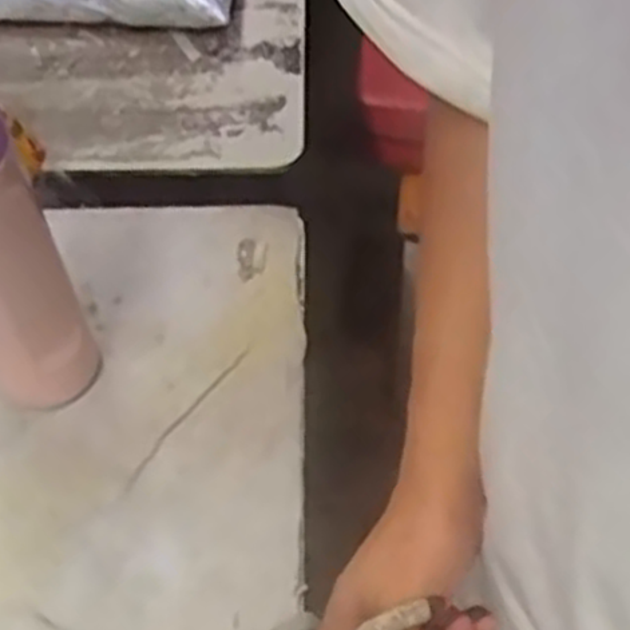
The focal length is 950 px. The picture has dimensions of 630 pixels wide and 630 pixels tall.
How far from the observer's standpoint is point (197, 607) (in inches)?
23.69

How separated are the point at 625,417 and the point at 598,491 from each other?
3.7 centimetres

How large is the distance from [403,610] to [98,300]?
1.445 feet

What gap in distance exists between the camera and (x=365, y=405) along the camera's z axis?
175.8 centimetres

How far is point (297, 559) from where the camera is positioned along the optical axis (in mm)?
618

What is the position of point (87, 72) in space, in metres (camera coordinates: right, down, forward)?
(-0.210, -0.219, 0.947)

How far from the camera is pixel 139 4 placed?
932 millimetres

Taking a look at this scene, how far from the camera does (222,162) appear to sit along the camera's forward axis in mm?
871

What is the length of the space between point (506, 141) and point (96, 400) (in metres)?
0.427

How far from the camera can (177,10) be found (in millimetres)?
935

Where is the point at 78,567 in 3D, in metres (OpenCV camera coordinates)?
(-0.157, 0.168, 0.622)

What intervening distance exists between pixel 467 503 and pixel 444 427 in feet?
0.125

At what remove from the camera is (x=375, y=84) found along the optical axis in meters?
1.274

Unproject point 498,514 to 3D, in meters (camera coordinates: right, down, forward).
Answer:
(0.084, 0.091, 0.422)

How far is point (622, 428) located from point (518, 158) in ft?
0.343

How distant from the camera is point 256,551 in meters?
0.622

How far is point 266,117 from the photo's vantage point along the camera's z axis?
2.955ft
